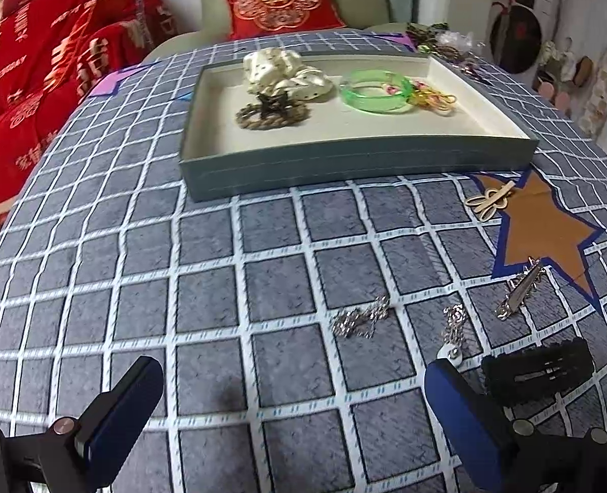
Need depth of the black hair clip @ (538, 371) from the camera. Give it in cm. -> 12.4
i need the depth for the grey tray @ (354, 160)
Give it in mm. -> 203
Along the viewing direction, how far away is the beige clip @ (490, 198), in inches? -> 8.0
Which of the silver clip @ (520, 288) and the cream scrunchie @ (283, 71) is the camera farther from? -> cream scrunchie
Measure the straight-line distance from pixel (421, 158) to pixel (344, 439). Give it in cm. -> 18.6
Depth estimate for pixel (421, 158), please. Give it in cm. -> 21.0
